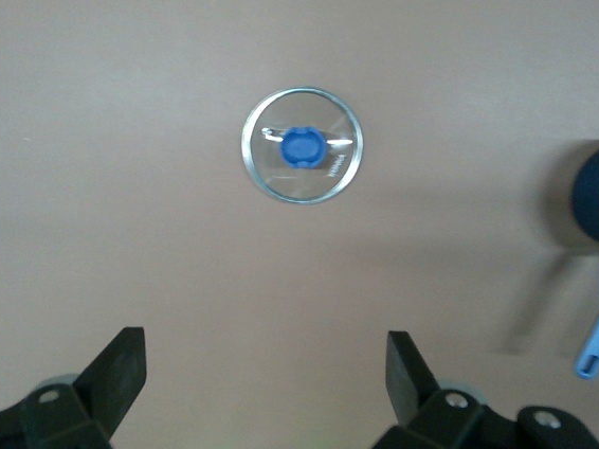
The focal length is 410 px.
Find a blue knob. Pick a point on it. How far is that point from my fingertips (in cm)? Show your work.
Where the fingertips would meet: at (266, 354), depth ≈ 16.4 cm
Blue knob: at (304, 144), depth ≈ 54.7 cm
Forward = object depth − fingertip depth = 54.7 − 16.4 = 38.3 cm
Right of the fingertips ≈ 2.6 cm
Down from the fingertips ≈ -13.5 cm
Distance = √(forward² + right² + down²) = √(38.3² + 2.6² + (-13.5)²) = 40.7 cm
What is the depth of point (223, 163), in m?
0.616
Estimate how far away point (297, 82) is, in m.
0.595
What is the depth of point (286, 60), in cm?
59.2
